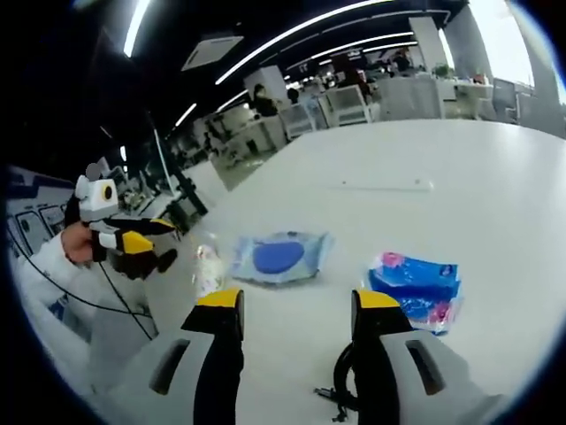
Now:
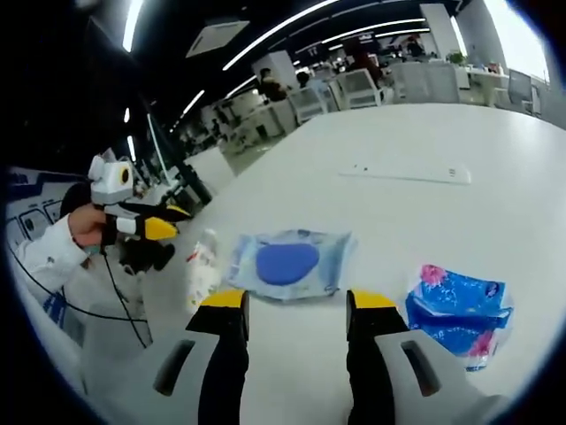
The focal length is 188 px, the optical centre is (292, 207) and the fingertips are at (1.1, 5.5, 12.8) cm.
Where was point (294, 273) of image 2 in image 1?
[286, 263]
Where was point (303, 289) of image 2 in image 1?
[293, 274]
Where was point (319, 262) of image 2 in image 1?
[304, 254]
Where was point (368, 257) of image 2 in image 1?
[342, 249]
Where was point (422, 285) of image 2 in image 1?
[383, 266]
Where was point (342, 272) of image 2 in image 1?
[322, 259]
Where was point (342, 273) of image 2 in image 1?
[322, 260]
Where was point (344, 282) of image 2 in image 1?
[324, 266]
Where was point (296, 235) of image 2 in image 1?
[286, 236]
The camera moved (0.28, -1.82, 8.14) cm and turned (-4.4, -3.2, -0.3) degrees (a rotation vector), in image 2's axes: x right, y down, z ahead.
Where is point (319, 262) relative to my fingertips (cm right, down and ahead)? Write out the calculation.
Same point in image 1: (304, 254)
Lens distortion: small
Corrected for the turn = (304, 254) rotated by (4.4, 3.2, 0.3) degrees = (314, 239)
Disparity in y = 239 − 262 = -23 px
Pixels from centre = 239 − 207 = 32 px
Depth = (focal length × move down − pixels from centre × move ahead) ÷ disparity = (188 × (-1.82) − 32 × 8.14) ÷ (-23) = (-342.16 − 260.48) ÷ (-23) = -602.64 ÷ (-23) = 26.2 cm
Right of the camera ≈ 3.9 cm
Down from the camera ≈ 8.1 cm
From the fingertips = (right, down, depth) − fingertips = (3.9, 8.1, 26.2) − (1.1, 5.5, 12.8) = (2.8, 2.6, 13.4) cm
Between the fingers? no
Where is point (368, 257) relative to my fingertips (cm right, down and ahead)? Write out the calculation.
Same point in image 1: (342, 249)
Lens distortion: too large to triangulate
Depth ≈ 23.8 cm
Right of the camera ≈ 10.4 cm
Down from the camera ≈ 6.9 cm
From the fingertips = (right, down, depth) − fingertips = (10.4, 6.9, 23.8) − (1.1, 5.5, 12.8) = (9.3, 1.4, 11.0) cm
Between the fingers? no
